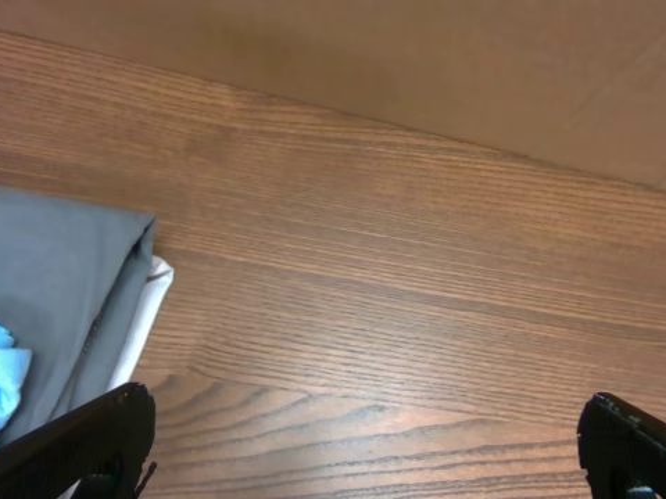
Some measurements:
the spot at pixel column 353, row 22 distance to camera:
326 mm.
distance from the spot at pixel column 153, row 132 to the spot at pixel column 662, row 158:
462 mm.
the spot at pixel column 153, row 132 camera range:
386 mm.
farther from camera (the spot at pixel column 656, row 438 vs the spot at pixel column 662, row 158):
The spot at pixel column 662, row 158.
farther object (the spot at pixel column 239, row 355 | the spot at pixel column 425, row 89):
The spot at pixel column 425, row 89.
